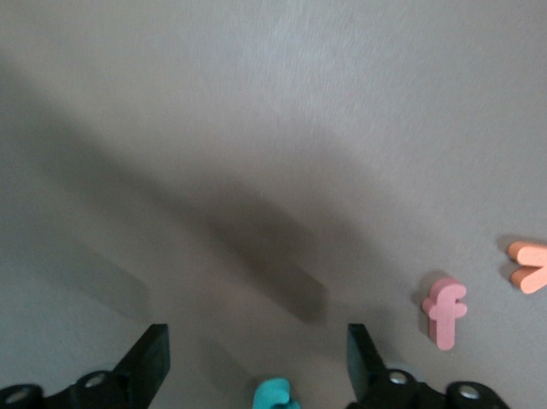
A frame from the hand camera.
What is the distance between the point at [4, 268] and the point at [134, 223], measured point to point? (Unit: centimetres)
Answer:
6.9 centimetres
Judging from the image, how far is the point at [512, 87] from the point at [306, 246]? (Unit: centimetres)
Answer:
10.8 centimetres
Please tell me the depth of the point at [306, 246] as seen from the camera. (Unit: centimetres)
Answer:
15.6 centimetres
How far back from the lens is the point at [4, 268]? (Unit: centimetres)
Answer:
16.4 centimetres
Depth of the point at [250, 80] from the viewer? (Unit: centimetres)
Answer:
14.1 centimetres
